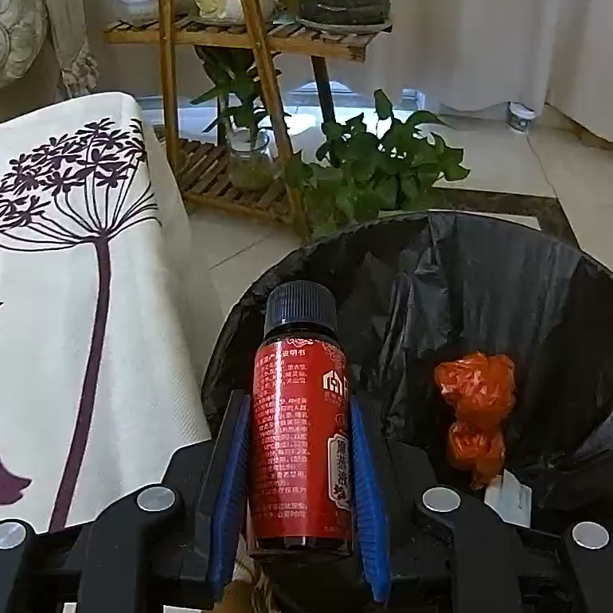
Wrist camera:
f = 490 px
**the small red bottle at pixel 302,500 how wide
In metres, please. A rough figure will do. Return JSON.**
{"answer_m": 0.02}

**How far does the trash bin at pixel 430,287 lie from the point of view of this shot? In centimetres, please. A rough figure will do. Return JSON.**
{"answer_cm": 31}

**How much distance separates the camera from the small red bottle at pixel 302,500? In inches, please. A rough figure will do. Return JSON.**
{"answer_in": 4}

